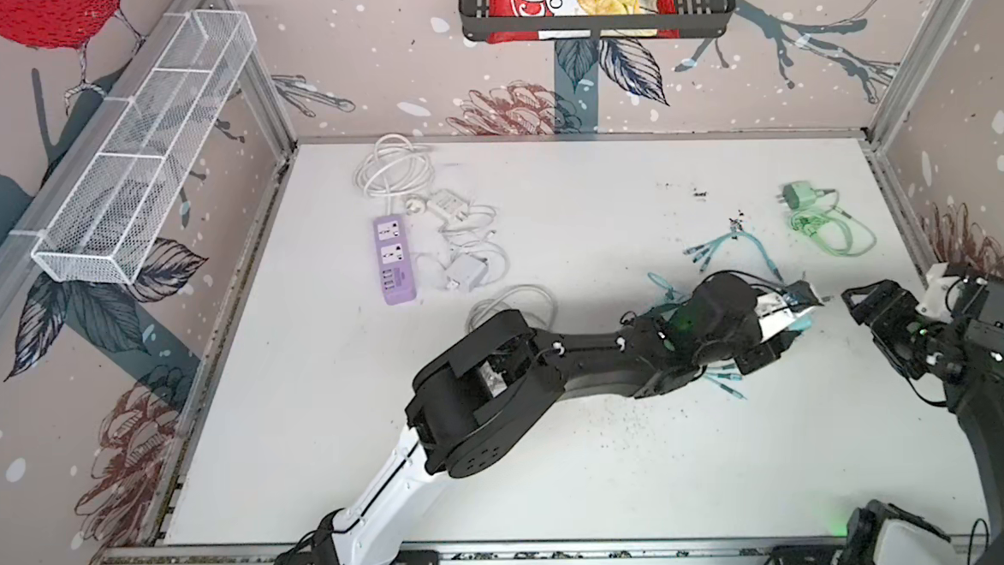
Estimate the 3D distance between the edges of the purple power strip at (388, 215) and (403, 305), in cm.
16.9
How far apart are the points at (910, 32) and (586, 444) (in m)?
0.90
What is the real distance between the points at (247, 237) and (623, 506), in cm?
80.7
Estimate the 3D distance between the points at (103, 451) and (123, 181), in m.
0.34
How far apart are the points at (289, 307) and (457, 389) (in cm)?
56.8
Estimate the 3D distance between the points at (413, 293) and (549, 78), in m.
0.48
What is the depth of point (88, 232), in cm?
71.0
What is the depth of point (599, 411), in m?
0.89
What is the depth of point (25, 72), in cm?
69.1
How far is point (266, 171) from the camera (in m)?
1.25
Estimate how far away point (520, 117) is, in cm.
127.1
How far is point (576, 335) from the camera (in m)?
0.61
